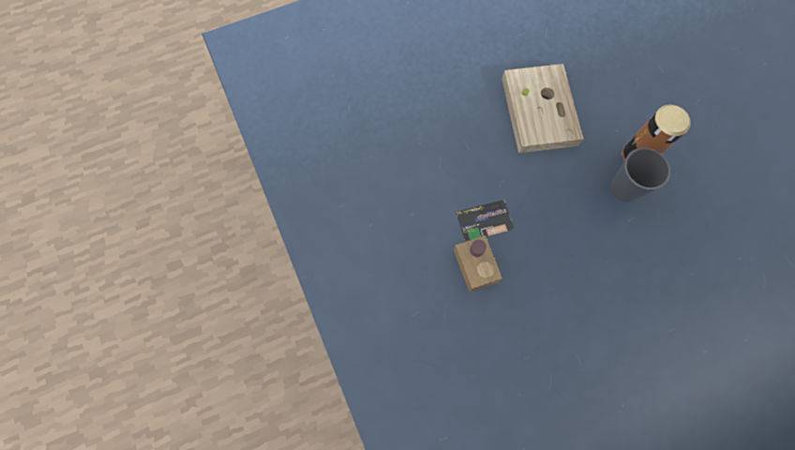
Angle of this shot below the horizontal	72 deg
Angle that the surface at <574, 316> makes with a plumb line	90 deg
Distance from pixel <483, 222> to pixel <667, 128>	31 centimeters
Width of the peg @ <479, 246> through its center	2 centimeters
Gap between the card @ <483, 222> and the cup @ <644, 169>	18 centimeters
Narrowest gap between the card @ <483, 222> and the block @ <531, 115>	9 centimeters
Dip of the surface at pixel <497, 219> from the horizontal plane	0 deg
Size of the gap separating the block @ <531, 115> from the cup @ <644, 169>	8 centimeters
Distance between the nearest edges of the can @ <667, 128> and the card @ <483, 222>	22 centimeters
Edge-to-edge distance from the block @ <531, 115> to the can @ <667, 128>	7 centimeters
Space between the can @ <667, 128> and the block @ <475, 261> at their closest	29 centimeters
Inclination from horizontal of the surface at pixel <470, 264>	1 deg
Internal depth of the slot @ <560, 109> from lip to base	2 centimeters
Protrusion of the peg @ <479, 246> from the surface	2 centimeters
